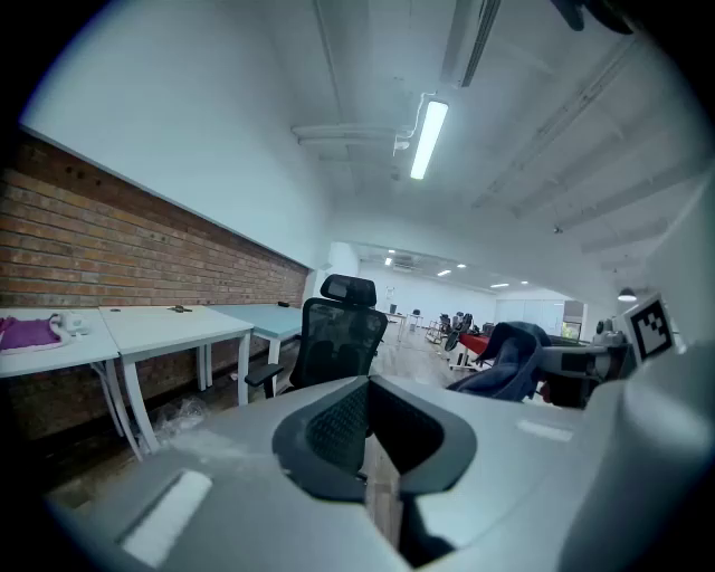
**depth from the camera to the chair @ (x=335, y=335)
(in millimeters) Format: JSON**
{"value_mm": 924}

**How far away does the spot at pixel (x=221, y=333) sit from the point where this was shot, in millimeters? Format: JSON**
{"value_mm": 739}

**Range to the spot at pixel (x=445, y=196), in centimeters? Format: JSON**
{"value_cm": 288.1}

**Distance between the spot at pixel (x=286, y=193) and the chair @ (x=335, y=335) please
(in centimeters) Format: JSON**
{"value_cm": 180.7}

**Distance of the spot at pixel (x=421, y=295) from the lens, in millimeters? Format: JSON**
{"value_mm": 5158}

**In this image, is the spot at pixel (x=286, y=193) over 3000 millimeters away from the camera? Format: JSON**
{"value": false}

